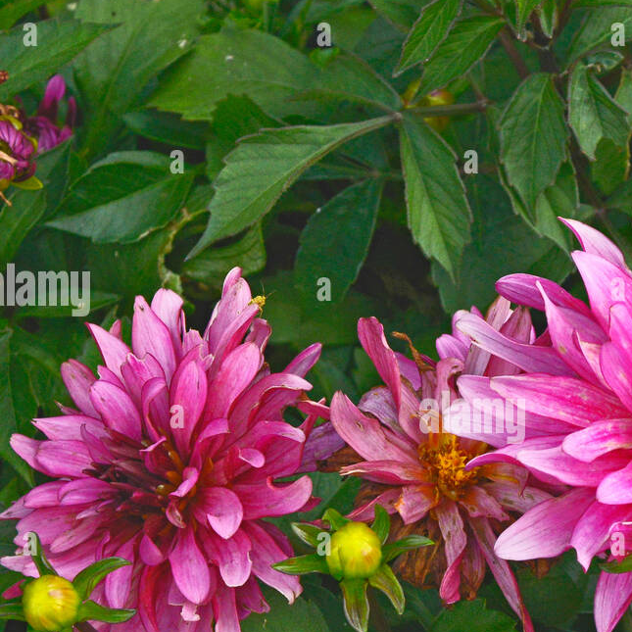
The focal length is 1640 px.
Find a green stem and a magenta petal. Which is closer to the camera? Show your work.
Green stem: at (450, 109), depth ≈ 50.1 cm
Magenta petal: at (612, 604), depth ≈ 40.9 cm
Depths: 40.9 < 50.1
Closer to the camera: magenta petal
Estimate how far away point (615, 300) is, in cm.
39.6
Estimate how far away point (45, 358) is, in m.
0.50
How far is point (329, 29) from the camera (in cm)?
53.8
